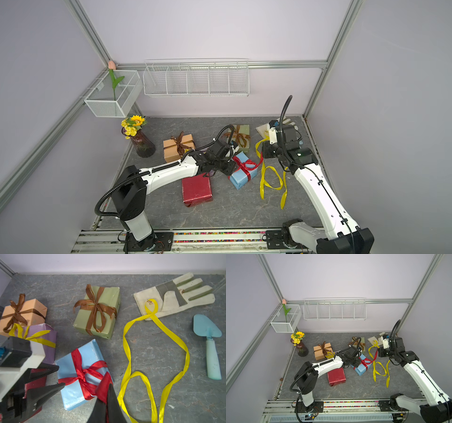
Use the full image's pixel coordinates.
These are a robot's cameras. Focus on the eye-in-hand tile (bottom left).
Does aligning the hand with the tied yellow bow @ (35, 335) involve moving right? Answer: no
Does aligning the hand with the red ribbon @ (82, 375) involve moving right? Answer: no
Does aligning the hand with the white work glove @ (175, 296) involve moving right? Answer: yes
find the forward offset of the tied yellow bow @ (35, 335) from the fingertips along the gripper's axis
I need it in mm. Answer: 232 mm ahead.
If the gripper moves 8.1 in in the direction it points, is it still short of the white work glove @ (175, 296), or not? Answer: yes
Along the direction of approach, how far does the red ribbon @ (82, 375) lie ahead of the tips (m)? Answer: 0.118 m.
